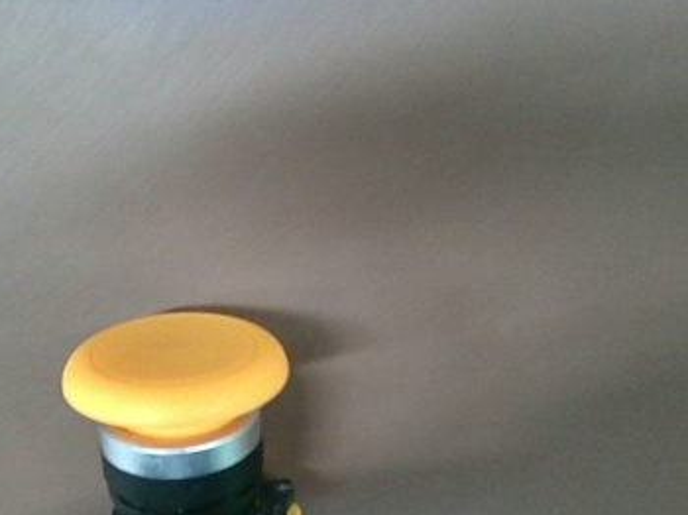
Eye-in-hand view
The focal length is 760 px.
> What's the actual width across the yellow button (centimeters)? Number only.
3.9
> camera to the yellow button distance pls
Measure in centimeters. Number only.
13.0
